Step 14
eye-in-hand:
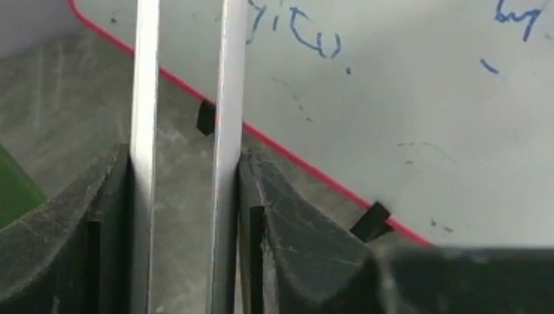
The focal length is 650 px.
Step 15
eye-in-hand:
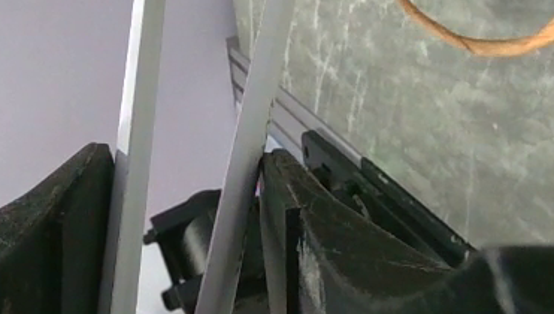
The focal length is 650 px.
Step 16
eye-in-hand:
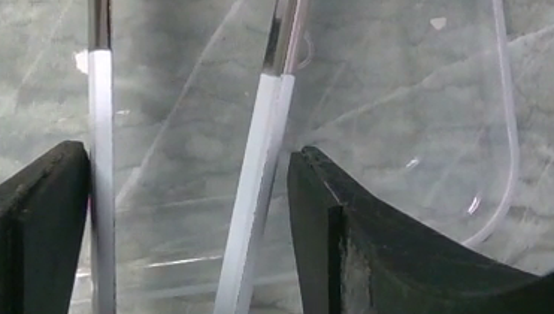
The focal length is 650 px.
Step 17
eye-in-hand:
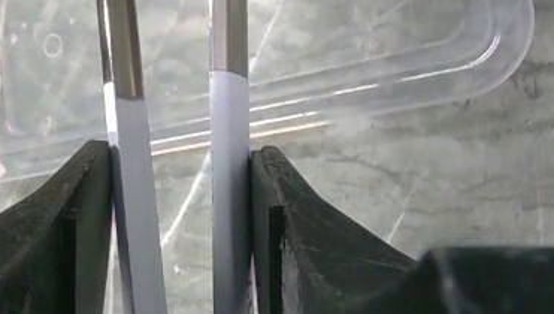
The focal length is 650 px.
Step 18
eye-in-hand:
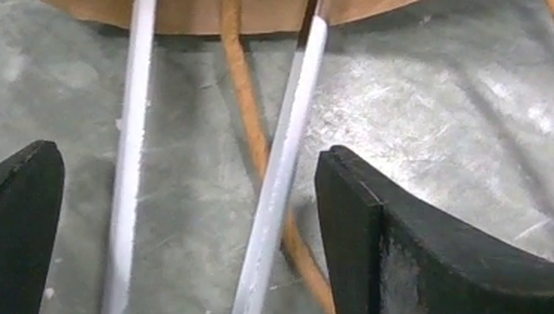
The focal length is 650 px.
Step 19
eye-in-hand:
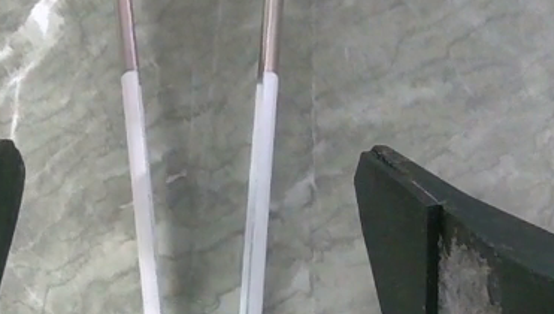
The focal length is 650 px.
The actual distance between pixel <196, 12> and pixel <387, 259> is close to 11.7 cm.
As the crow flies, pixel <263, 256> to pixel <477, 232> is 11.4 cm.
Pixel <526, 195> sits 20.5 cm from the camera.
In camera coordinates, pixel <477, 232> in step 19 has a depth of 9.5 cm.
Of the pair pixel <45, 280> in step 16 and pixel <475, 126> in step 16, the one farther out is pixel <475, 126> in step 16.
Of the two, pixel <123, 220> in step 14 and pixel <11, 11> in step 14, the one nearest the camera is pixel <123, 220> in step 14.
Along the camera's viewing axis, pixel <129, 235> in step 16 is 18.4 cm out.
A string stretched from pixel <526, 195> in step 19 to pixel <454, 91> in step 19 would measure 3.7 cm.
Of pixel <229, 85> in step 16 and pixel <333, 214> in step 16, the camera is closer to pixel <333, 214> in step 16.
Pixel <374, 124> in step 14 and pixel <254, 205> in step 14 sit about 34.5 cm from each other.
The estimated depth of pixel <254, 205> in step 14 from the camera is 10.7 cm.
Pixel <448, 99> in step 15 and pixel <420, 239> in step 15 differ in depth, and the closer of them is pixel <448, 99> in step 15.
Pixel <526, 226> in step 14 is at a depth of 42.8 cm.
